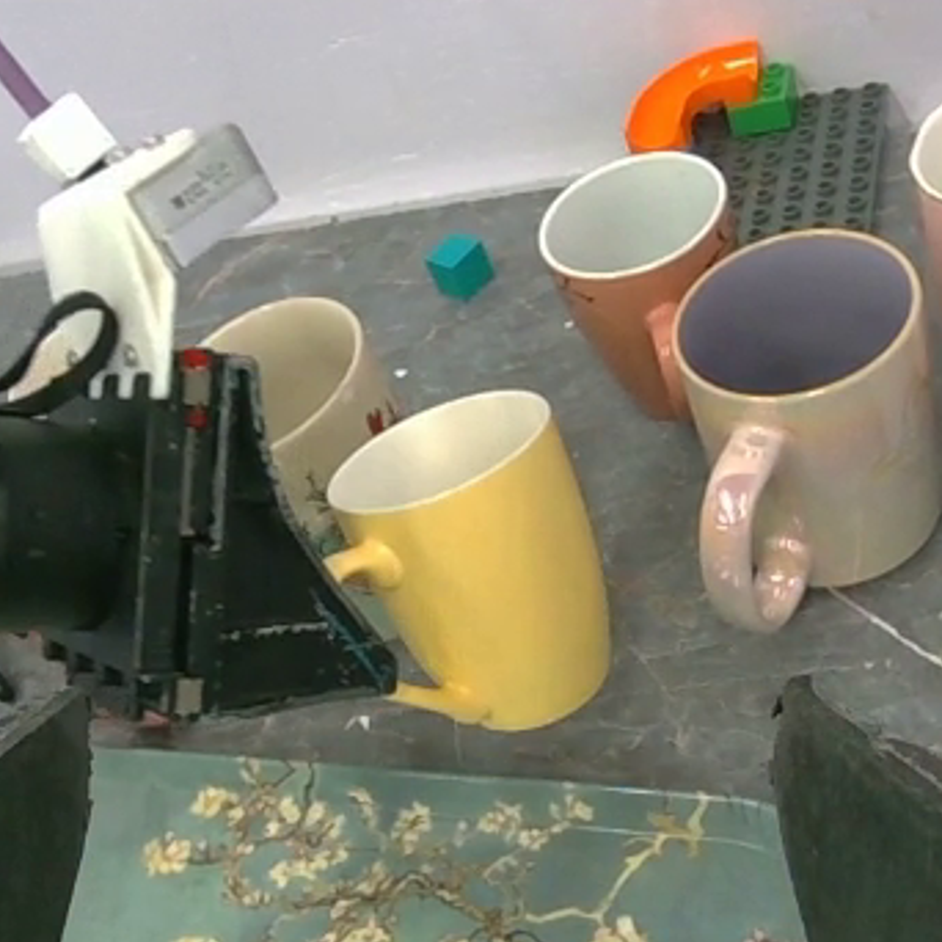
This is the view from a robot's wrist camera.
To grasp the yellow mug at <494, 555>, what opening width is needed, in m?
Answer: 0.074 meters or so.
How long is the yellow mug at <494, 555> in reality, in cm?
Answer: That's around 11.5 centimeters.
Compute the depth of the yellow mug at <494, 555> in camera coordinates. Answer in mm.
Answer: Estimated at 373 millimeters.
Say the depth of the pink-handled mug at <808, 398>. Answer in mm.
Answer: Roughly 392 millimeters from the viewpoint.
